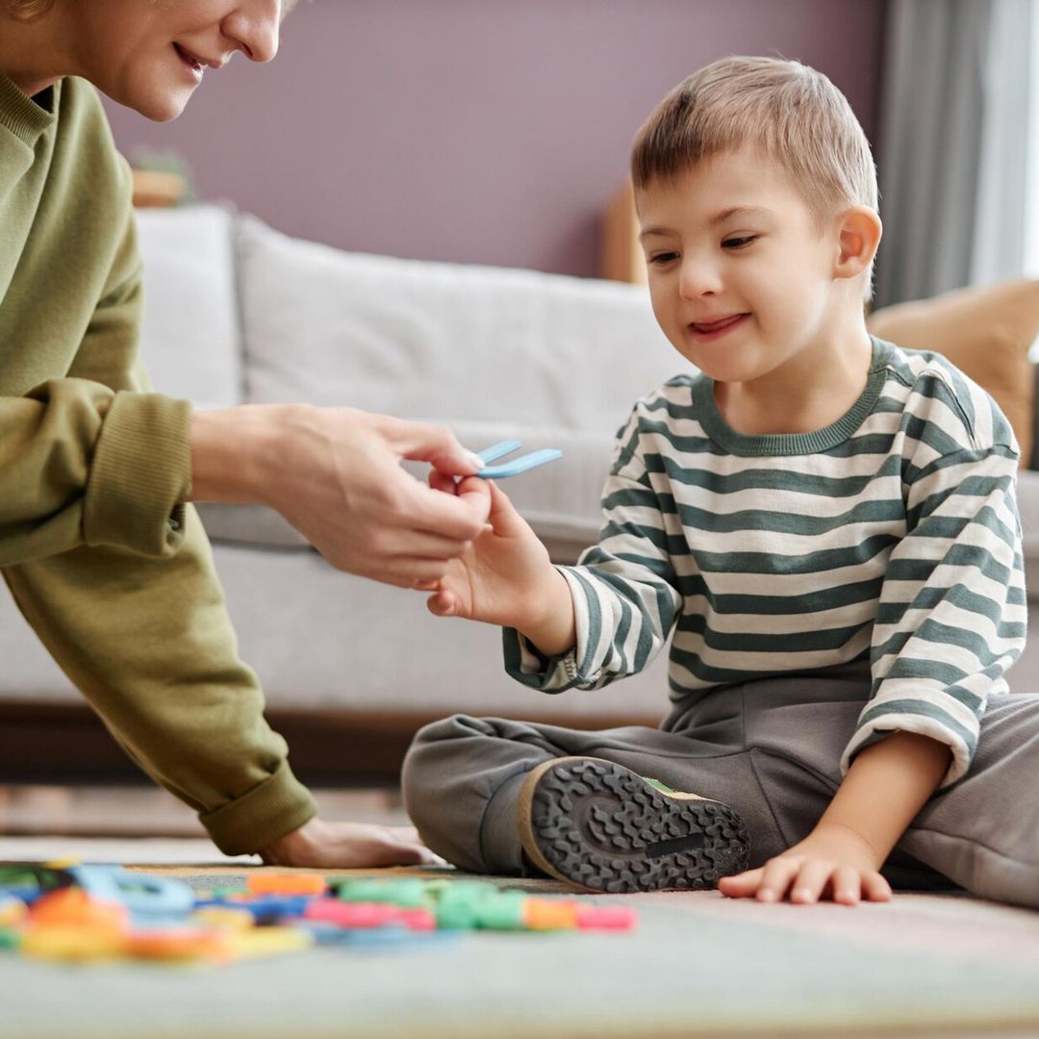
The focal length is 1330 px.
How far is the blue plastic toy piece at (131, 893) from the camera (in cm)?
59.4
